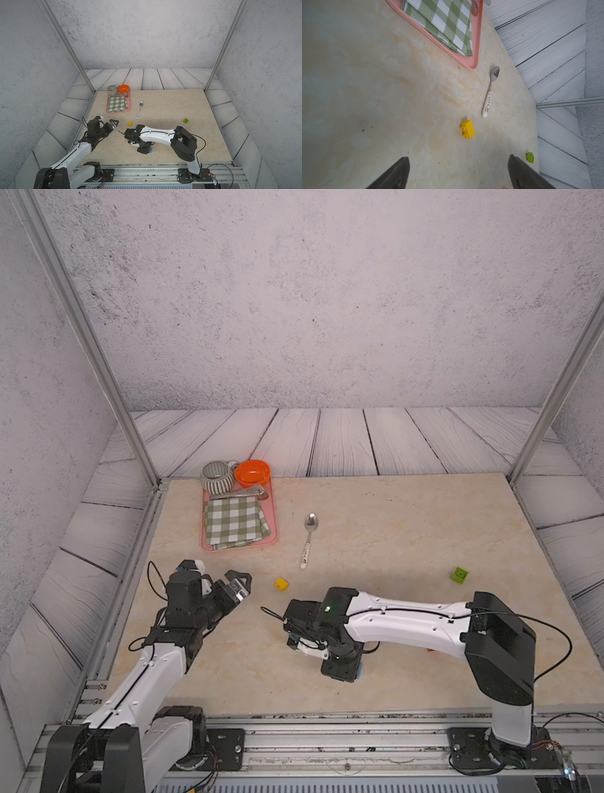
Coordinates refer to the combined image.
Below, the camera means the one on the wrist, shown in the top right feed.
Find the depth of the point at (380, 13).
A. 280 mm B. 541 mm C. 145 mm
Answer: C. 145 mm
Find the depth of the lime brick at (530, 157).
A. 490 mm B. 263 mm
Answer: A. 490 mm
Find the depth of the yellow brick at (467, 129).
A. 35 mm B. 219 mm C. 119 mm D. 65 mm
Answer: B. 219 mm
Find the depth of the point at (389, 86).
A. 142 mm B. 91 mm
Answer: A. 142 mm
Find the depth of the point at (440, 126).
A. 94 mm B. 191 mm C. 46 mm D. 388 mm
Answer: B. 191 mm
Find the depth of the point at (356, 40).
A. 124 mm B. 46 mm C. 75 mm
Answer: A. 124 mm
